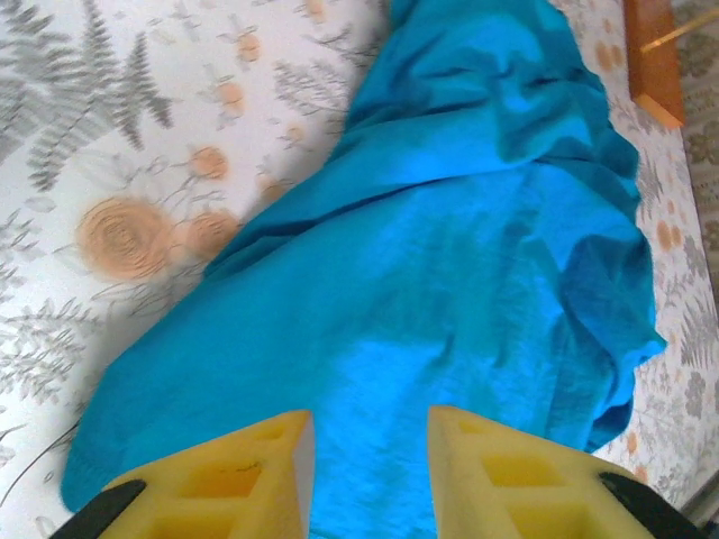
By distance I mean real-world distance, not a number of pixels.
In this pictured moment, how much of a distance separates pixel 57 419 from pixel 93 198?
0.316 ft

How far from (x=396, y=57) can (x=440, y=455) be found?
0.27m

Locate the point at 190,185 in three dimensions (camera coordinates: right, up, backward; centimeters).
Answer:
(-8.9, 4.3, -22.3)

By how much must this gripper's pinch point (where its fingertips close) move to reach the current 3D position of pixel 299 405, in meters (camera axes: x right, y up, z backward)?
(-0.035, -0.036, -0.133)

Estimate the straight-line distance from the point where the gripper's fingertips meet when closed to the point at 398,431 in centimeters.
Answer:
17.7

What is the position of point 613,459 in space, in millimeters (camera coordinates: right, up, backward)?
(242, -183, -417)

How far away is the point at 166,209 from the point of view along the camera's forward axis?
0.21m

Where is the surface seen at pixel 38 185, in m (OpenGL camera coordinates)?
(-0.140, 0.036, -0.186)

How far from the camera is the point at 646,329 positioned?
1.065 feet

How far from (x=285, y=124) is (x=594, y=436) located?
1.134 ft

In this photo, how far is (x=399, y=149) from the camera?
259mm

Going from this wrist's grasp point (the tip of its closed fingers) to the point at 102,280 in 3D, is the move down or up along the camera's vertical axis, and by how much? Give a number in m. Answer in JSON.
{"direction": "up", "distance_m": 0.030}

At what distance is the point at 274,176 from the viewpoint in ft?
0.83

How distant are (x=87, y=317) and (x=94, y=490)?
0.07m

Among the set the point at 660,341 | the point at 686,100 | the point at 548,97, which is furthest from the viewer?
the point at 686,100

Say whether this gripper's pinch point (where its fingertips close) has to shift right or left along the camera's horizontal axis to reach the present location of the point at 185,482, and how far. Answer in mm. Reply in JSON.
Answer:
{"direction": "left", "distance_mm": 29}

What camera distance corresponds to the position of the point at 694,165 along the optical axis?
0.69 m

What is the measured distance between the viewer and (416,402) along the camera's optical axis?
0.867 feet

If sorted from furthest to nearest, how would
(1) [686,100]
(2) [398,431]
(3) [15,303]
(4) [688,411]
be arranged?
(1) [686,100] > (4) [688,411] > (2) [398,431] > (3) [15,303]

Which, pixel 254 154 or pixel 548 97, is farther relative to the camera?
pixel 548 97

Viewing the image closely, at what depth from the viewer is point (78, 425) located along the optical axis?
182mm

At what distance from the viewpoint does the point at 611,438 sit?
0.36m

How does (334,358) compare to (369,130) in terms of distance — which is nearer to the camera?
(334,358)

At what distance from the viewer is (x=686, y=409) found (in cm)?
52.6

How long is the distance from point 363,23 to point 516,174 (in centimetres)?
16.0

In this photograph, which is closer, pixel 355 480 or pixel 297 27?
pixel 355 480

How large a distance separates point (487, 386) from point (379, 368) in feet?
0.28
